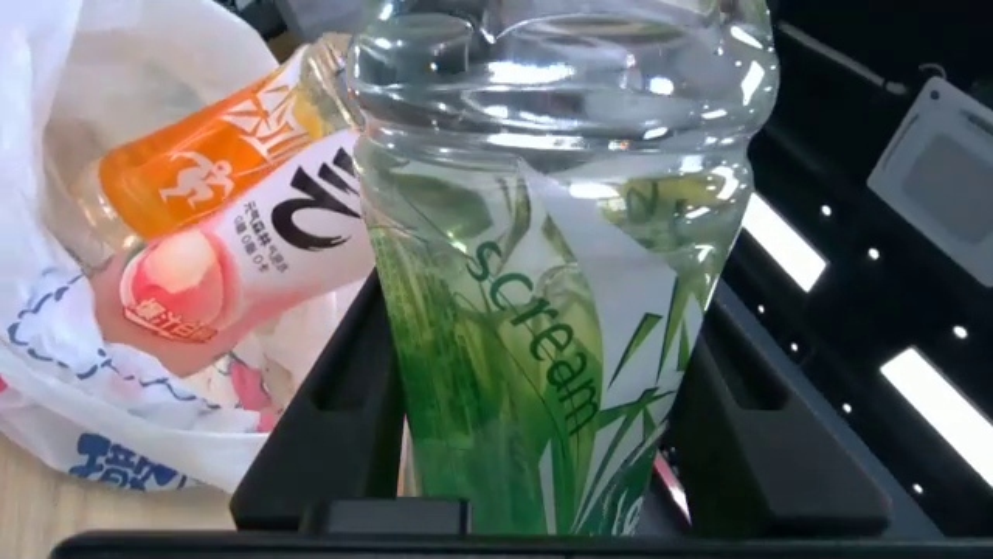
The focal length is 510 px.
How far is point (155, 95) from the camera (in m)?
0.329
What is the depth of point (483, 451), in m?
0.091
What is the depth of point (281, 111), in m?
0.291
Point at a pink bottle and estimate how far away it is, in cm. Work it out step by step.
Position in the image: (188, 292)
Opposite edges: (217, 212), (274, 314)
Size in pixels = √((274 - 217)² + (314 - 212)²) = 117 px
Actual size ≈ 5.3 cm
Depth = focal length · actual size / size in pixels = 510 · 5.3 / 117 = 23.1 cm
